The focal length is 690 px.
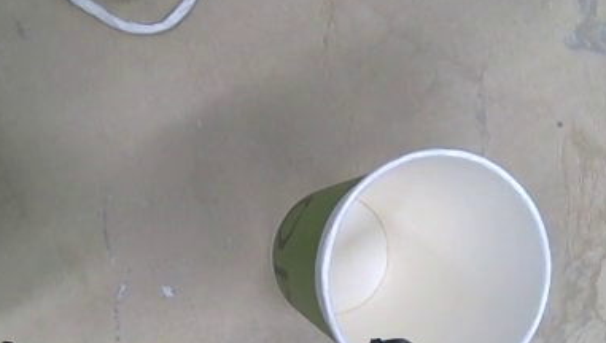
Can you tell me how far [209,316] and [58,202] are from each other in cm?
9.0

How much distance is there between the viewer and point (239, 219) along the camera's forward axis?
0.332m

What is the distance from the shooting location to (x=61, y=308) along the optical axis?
30.2 cm

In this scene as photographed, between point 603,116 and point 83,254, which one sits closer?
point 83,254

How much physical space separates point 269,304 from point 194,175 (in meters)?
0.073

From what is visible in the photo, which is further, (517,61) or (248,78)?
(517,61)

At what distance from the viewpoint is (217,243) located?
12.90 inches

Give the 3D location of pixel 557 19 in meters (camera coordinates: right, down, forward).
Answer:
(0.136, -0.081, 0.396)

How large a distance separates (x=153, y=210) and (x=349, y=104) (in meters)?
0.112

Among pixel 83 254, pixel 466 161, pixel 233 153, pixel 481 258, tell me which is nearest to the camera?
pixel 466 161

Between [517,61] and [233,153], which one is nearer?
[233,153]

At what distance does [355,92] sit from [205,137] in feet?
0.264

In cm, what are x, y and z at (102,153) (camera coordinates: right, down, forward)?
(-9.3, -0.8, 31.2)

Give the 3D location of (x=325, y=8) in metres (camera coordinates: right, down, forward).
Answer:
(0.010, -0.080, 0.352)

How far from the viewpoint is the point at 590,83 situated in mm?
401

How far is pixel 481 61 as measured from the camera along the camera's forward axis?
379 millimetres

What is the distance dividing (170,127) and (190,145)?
0.040 ft

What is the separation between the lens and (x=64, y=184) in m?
0.305

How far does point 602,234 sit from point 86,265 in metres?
0.283

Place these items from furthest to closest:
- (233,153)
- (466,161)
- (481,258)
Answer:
(233,153) > (481,258) > (466,161)

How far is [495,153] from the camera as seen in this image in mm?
380

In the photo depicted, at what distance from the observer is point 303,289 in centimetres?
27.0

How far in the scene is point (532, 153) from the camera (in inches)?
15.24
